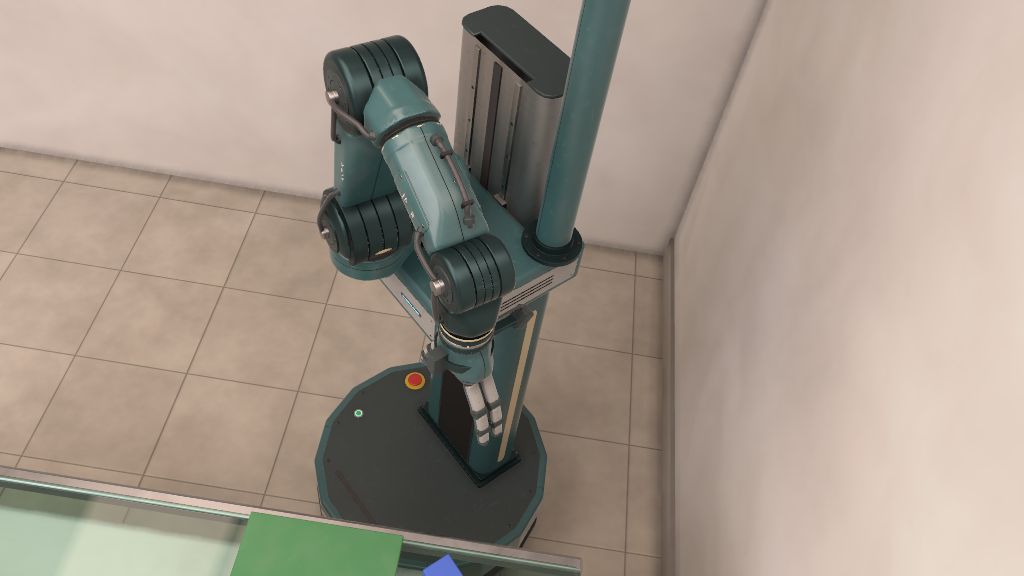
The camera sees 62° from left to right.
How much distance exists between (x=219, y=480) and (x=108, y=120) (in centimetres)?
118.5

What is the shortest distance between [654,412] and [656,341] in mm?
244

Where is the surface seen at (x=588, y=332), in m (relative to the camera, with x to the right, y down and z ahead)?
(0.225, 0.131, 2.517)

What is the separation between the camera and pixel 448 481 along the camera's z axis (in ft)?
6.276

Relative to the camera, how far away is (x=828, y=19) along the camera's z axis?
1.560 m

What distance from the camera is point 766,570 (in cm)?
141.9

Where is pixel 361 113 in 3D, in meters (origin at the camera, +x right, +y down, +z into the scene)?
(-0.150, -0.174, 0.852)

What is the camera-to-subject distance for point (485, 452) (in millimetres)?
1834

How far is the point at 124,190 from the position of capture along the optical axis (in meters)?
2.656

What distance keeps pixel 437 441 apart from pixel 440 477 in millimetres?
90

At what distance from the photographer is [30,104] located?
8.378 ft

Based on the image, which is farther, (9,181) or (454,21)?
(9,181)

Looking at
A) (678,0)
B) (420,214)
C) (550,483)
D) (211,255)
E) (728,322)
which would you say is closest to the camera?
(420,214)

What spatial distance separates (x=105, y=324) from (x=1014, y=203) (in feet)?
7.225

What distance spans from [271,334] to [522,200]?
135.5 cm

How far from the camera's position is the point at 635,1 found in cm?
205.7

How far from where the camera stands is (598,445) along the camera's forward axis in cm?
228.8

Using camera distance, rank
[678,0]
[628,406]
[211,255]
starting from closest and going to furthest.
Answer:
1. [678,0]
2. [628,406]
3. [211,255]

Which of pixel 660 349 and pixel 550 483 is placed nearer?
pixel 550 483

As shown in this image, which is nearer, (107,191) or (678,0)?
(678,0)

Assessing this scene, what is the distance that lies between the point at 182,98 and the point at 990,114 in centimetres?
214.4

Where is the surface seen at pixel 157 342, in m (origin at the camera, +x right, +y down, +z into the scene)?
(-0.966, 0.149, 2.331)

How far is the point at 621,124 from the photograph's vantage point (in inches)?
92.53
